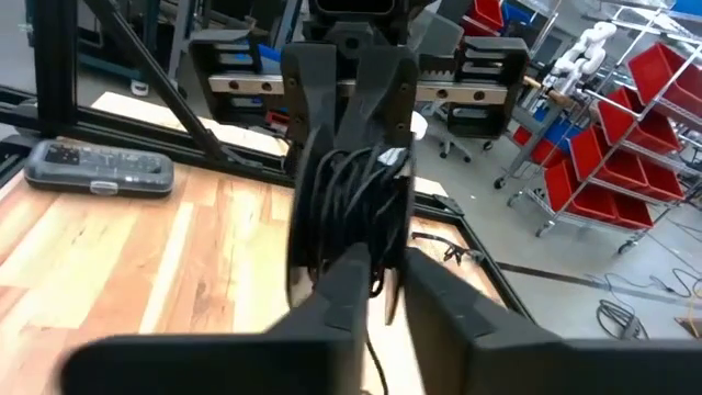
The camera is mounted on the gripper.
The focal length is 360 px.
Is the coil at (351,209) more remote from the camera than point (187,67)? Write 1 for yes and 0 for no.
=> 0
Compute the depth of point (479,207) in camera coordinates. Answer in feet.
=> 9.6 ft
What depth does the camera see point (54,248) at in feet?
=> 1.2 ft
I'm trying to figure out if point (577,311) or point (350,53) is closer to the camera. Which?
=> point (350,53)
Given point (360,136) and point (615,184), return the one closer to the camera.
=> point (360,136)
If I drew a straight line from the coil at (351,209) to point (615,184), how long would it be in feet?
=> 11.2 ft
